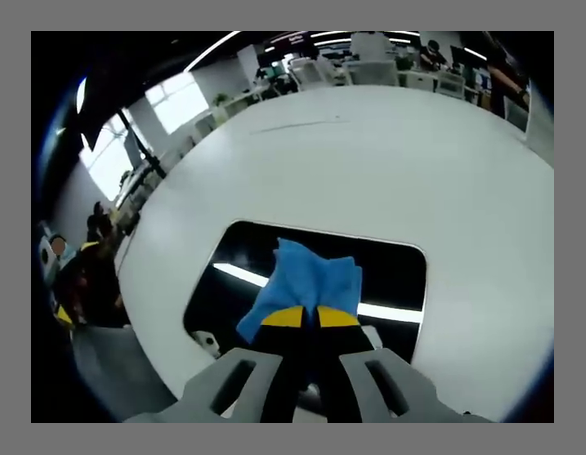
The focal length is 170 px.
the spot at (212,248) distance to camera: 0.209 meters
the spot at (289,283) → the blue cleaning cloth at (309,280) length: 0.014 meters
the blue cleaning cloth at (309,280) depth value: 0.116 meters
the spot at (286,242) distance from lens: 0.140 meters
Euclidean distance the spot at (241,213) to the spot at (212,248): 0.065 meters
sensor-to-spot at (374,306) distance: 0.115 meters
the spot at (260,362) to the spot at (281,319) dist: 0.036 meters
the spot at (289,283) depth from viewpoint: 0.118 meters
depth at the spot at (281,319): 0.089 meters
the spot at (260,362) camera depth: 0.053 meters
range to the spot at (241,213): 0.232 meters
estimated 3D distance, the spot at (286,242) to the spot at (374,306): 0.087 meters
